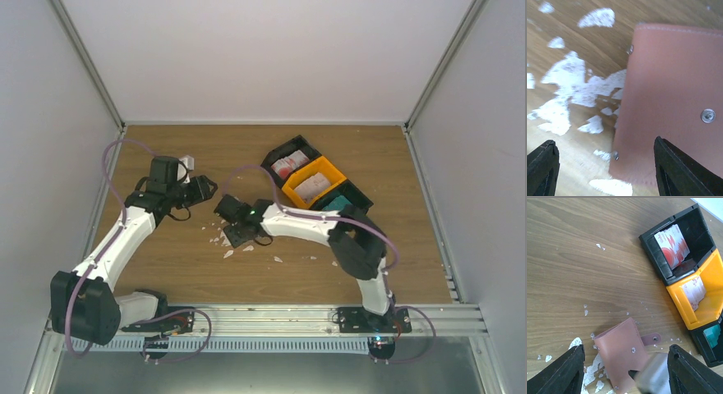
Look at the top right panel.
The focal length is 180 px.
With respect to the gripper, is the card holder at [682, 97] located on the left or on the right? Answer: Right.
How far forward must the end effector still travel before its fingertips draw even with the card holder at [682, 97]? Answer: About 24 mm, forward only.
